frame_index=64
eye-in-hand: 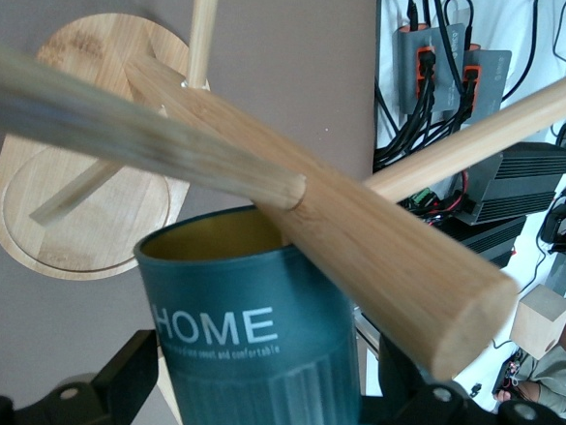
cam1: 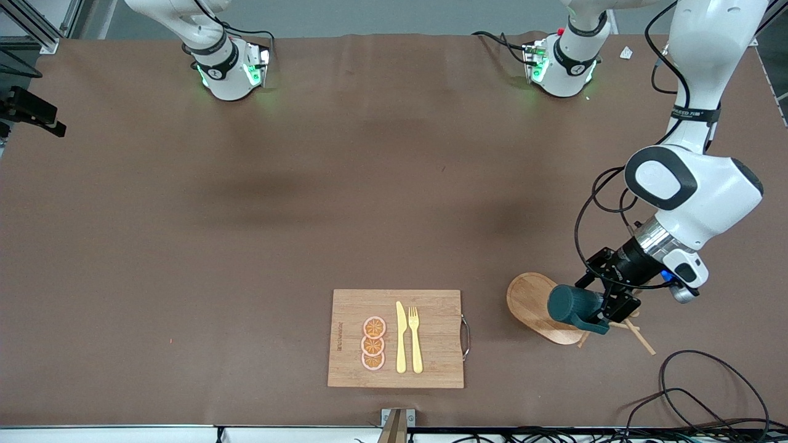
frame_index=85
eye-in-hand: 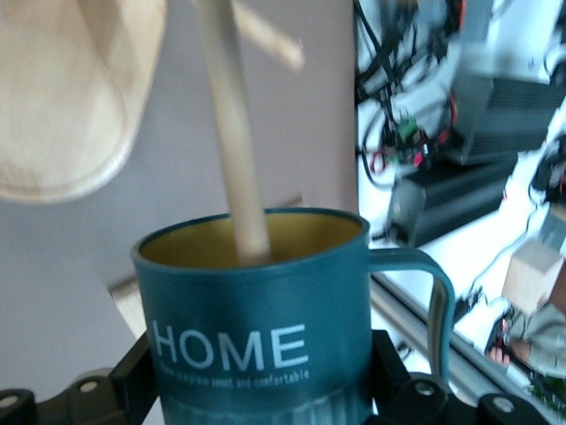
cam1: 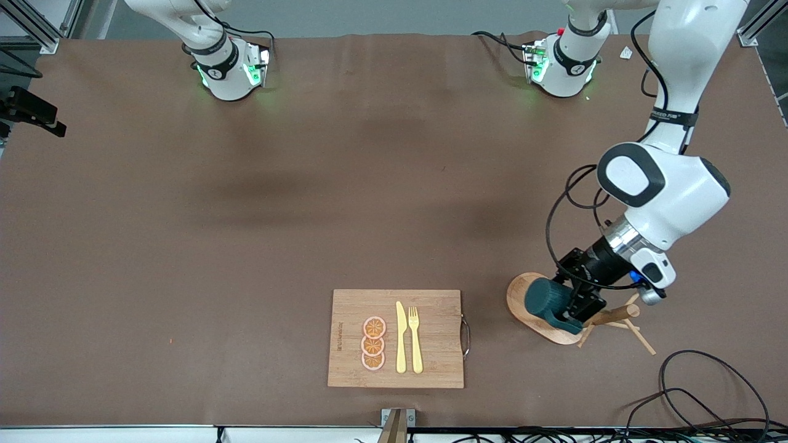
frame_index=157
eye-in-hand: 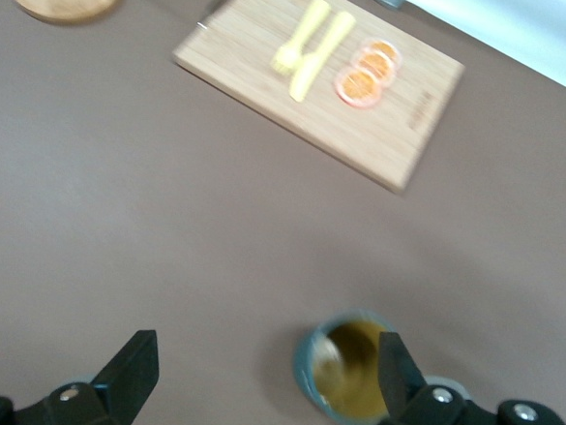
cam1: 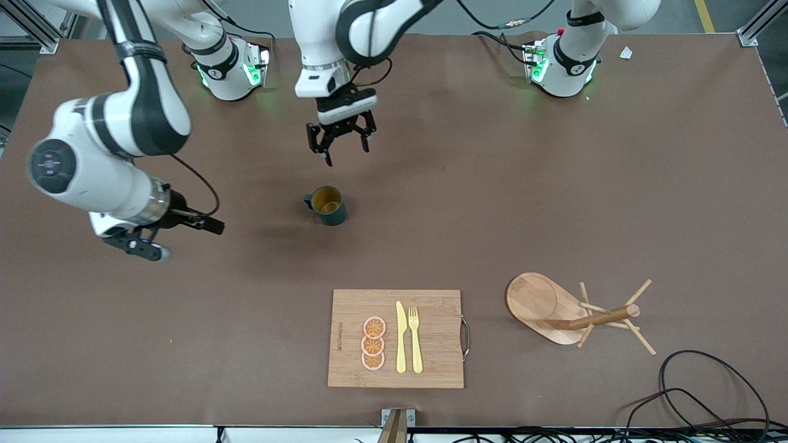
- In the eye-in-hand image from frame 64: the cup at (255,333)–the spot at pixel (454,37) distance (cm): 40.1
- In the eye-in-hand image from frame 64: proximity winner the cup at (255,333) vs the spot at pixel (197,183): spot at pixel (197,183)
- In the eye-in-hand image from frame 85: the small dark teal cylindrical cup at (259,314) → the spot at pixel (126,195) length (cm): 28.6
